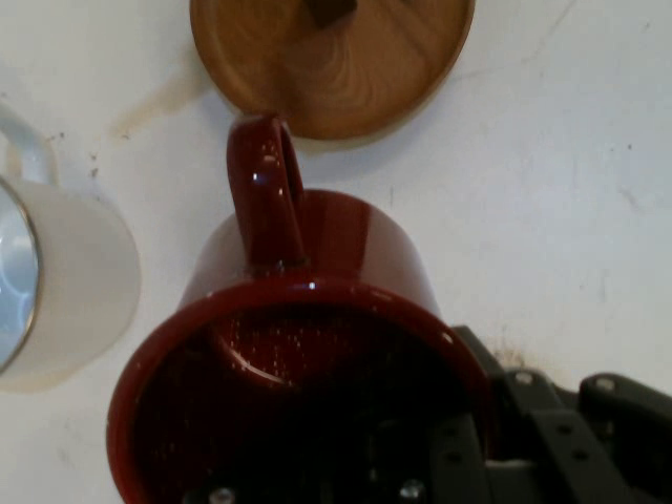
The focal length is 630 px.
Input: Which is the more faraway one, pixel column 219, row 216 or pixel column 43, row 313? Format: JSON
Output: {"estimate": "pixel column 219, row 216"}
Input: Distance of pixel column 600, row 204 from the lens, in m? Format: JSON
Output: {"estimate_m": 0.322}
Input: If you stretched a string from pixel column 219, row 216 straight to pixel column 230, row 205, how long would it be, in m? Format: JSON
Output: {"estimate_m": 0.009}
Input: Where along the depth axis is pixel column 230, row 205, counting from the camera, in m? Format: JSON
Output: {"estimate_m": 0.359}
